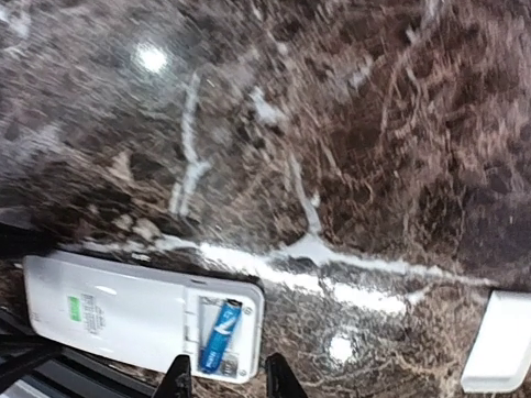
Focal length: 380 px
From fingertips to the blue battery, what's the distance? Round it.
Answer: 8cm
